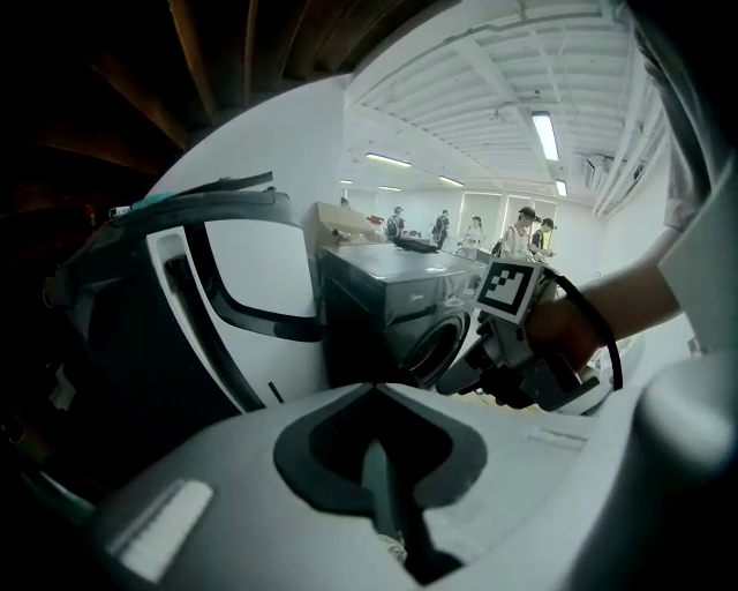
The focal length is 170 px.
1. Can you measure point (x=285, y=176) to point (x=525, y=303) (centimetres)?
175
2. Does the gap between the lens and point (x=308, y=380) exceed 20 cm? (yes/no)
Yes
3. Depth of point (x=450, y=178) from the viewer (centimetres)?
428
